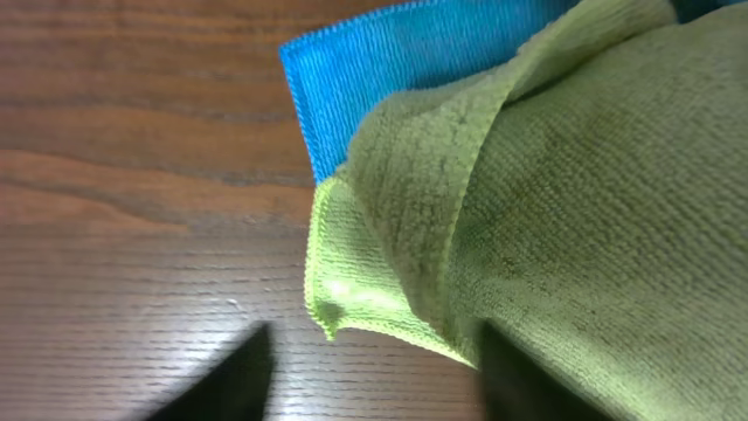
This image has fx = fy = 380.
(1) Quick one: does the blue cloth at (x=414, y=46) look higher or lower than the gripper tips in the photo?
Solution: In the photo, the blue cloth at (x=414, y=46) appears higher than the gripper tips.
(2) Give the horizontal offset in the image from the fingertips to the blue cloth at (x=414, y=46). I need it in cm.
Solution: I'd say 1.6 centimeters to the right.
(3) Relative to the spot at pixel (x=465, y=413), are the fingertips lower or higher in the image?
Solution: The fingertips are higher in the image.
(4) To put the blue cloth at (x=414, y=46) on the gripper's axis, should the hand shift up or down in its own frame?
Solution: For pointing at the blue cloth at (x=414, y=46), the required vertical shift in the gripper's frame is up.
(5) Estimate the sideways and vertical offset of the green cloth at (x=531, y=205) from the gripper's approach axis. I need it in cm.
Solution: Move 3.9 centimeters to the right and 3.4 centimeters up.
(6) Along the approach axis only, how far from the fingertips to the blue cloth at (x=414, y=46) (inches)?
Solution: 3.4 inches forward.
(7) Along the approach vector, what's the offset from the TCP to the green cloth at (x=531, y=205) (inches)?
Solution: Roughly 0.5 inches ahead of the tips.
